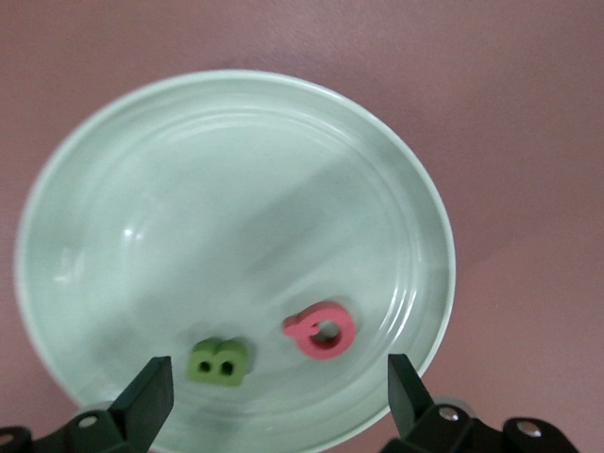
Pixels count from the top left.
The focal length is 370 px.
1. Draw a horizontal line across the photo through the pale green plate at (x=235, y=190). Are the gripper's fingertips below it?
Yes.
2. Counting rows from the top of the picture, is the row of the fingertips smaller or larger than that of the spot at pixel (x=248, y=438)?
The row number is smaller for the fingertips.
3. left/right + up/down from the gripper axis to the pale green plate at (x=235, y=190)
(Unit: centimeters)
Aligning the claw with the pale green plate at (x=235, y=190) in the gripper's own frame takes 2.2 cm left and 7.6 cm up.
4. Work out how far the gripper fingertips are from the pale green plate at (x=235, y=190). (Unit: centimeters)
The fingertips are 8.2 cm from the pale green plate.
